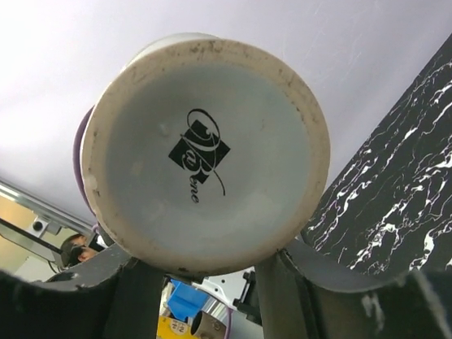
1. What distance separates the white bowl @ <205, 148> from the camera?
9.2 centimetres
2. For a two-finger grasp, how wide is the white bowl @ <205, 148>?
6.6 centimetres
